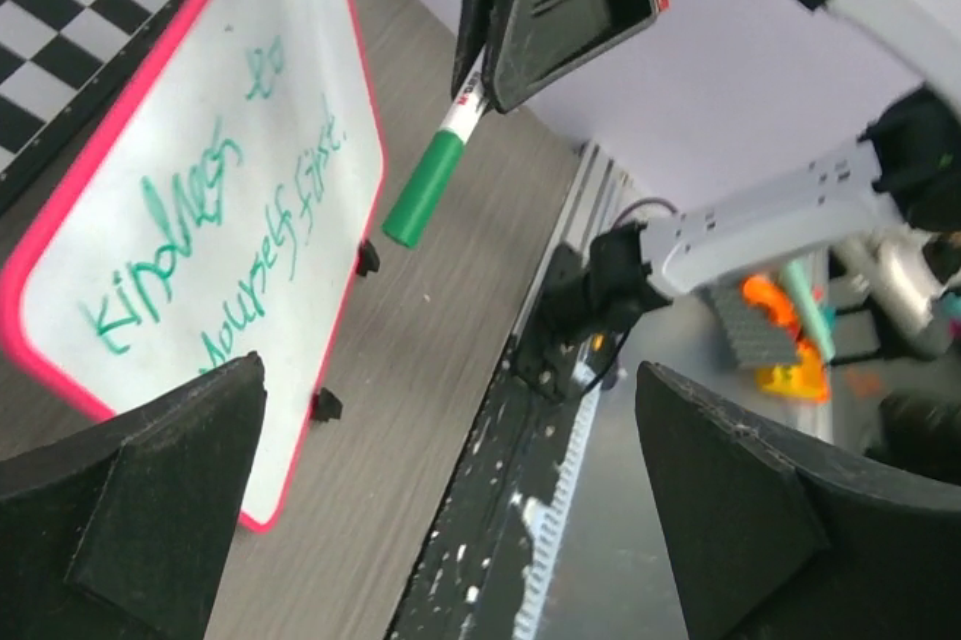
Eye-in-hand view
(1) Of the board located at (x=181, y=266) and the marker located at (x=405, y=225), which do my fingertips lie closer to?
Solution: closer: the marker
